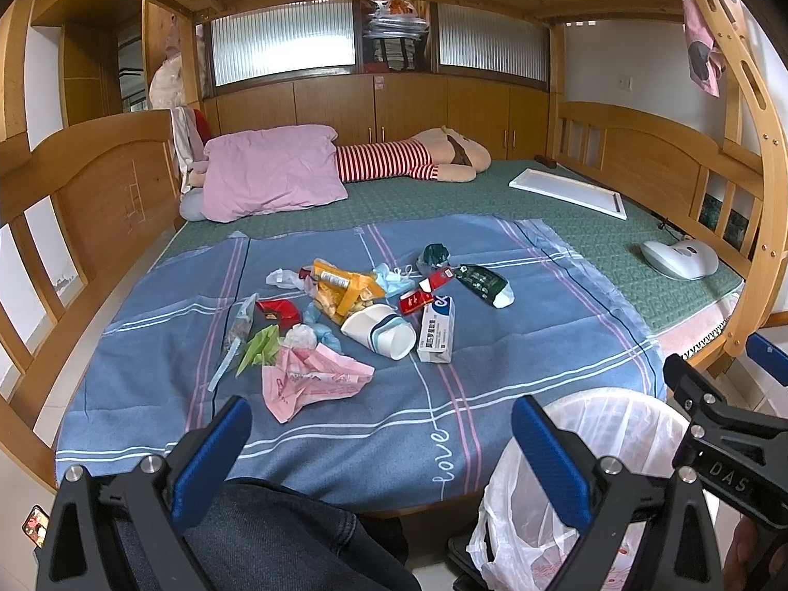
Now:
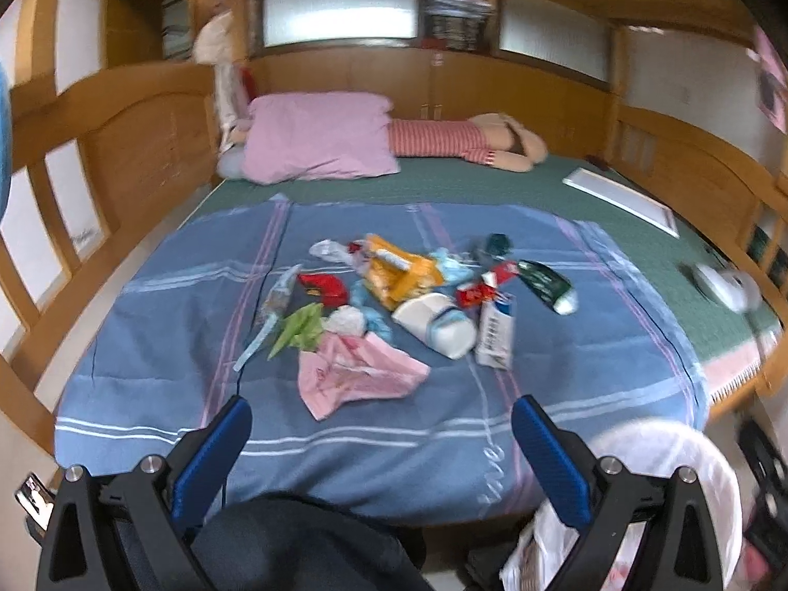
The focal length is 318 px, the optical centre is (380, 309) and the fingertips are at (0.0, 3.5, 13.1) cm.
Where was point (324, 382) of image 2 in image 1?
[285, 391]
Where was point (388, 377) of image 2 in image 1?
[336, 379]
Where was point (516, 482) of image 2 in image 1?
[467, 461]
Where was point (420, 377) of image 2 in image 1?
[365, 377]
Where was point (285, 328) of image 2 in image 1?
[248, 349]
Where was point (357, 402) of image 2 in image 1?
[313, 405]
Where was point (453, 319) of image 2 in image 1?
[393, 325]
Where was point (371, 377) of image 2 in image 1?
[322, 381]
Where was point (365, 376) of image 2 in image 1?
[317, 381]
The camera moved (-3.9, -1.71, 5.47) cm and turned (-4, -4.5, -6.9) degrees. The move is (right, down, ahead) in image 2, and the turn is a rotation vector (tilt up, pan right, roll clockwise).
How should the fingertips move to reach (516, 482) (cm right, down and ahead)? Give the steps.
In image 1: (467, 461)
Lens distortion: too large to triangulate
Depth by eye ≈ 27.6 cm
Right of the camera ≈ 14.4 cm
Down from the camera ≈ 18.2 cm
Offset = (right, down, depth) − fingertips = (14.4, 18.2, 27.6) − (0.0, 3.5, 13.1) = (14.4, 14.7, 14.5) cm
Between the fingers? no
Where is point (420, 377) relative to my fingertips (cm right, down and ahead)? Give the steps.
In image 1: (365, 377)
Lens distortion: small
Corrected for the turn = (365, 377) rotated by (4, 4.5, 6.9) degrees = (383, 353)
Shift in x = 383 − 420 = -37 px
Pixels from centre = 383 − 380 = 3 px
Depth = (focal length × move right − pixels from centre × move ahead) / shift = (318 × (-3.9) − 3 × 5.47) / (-37) = (-1240.2 − 16.41) / (-37) = -1256.61 / (-37) = 34.0 cm
Right of the camera ≈ 4.4 cm
Down from the camera ≈ 7.4 cm
Offset = (right, down, depth) − fingertips = (4.4, 7.4, 34.0) − (0.0, 3.5, 13.1) = (4.4, 3.9, 20.9) cm
Between the fingers? no
